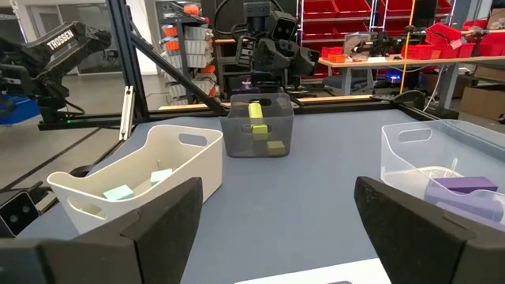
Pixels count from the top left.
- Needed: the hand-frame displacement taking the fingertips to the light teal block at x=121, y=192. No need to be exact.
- 0.19 m left, then 0.13 m down, then 0.20 m forward
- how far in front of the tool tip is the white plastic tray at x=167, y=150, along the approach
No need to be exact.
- 0.31 m
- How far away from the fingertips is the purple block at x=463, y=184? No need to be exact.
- 0.36 m
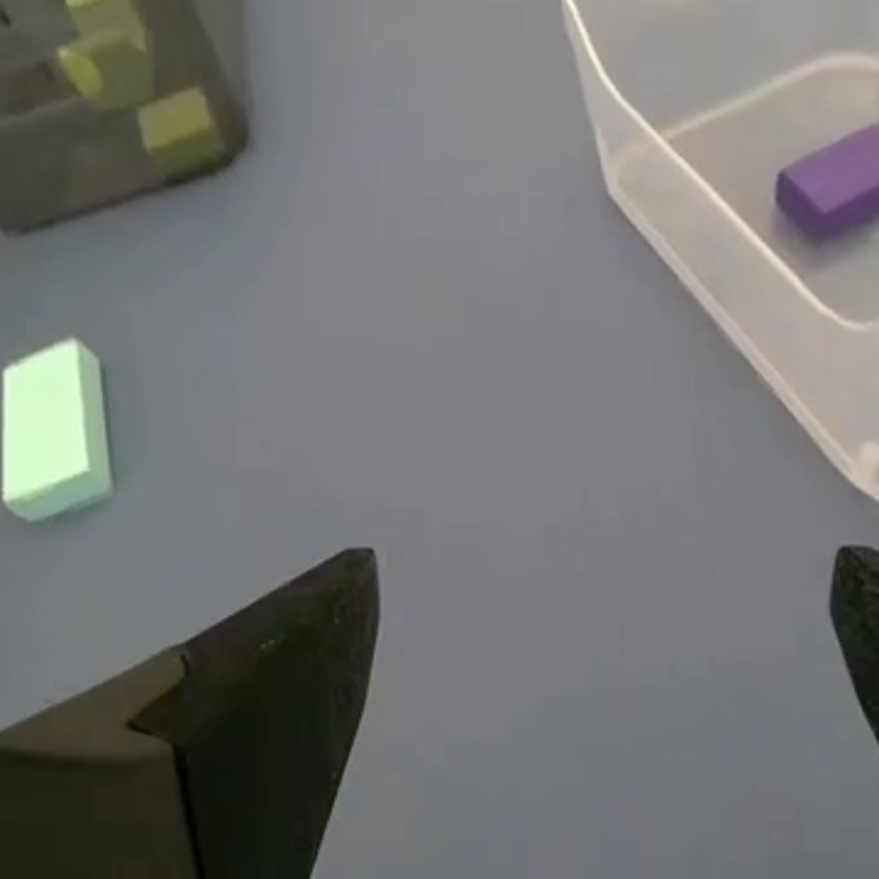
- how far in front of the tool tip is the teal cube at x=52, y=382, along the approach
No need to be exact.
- 0.16 m
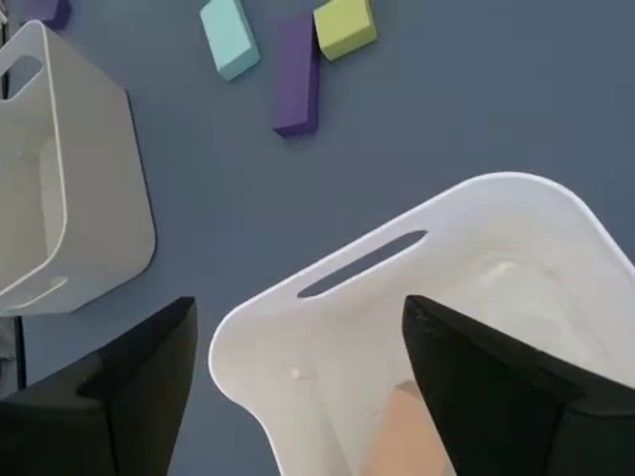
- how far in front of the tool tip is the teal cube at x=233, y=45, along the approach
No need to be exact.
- 0.22 m
